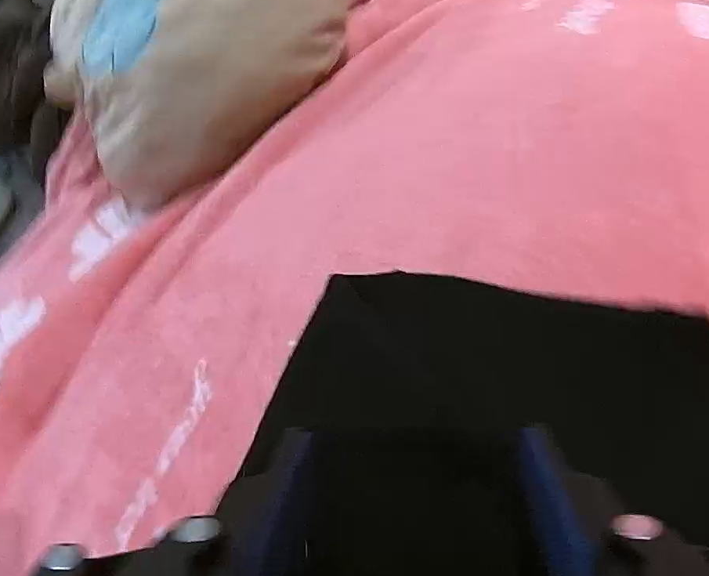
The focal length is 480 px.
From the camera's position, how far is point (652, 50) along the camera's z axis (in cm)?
25.7

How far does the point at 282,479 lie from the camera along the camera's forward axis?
0.332 feet

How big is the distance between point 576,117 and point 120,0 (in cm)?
35.7

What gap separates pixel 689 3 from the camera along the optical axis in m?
0.29

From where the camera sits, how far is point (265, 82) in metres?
0.31

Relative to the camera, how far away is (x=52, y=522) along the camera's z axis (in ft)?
0.68

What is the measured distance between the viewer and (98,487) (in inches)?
8.12

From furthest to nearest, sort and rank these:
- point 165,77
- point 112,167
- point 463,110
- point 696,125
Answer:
point 112,167 → point 165,77 → point 463,110 → point 696,125

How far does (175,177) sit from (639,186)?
309mm

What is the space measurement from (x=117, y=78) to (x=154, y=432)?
0.27 m

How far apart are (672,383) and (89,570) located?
6.49 inches

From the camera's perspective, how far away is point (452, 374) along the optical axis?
0.519 feet

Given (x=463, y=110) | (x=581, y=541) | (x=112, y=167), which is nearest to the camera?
(x=581, y=541)

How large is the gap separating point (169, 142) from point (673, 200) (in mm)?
321

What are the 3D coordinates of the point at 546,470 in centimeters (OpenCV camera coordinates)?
(4.1, 4.0, 9.4)

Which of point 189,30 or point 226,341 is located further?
point 189,30

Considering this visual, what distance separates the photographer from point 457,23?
0.35 metres

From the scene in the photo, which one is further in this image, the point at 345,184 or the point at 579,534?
the point at 345,184

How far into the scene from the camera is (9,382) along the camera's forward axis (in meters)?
0.32

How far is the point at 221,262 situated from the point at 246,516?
0.629ft

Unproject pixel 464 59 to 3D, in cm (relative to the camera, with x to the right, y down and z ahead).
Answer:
(7.3, -16.2, 30.6)

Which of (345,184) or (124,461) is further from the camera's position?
(345,184)

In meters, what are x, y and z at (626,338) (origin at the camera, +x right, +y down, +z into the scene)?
(0.090, 0.016, 0.141)
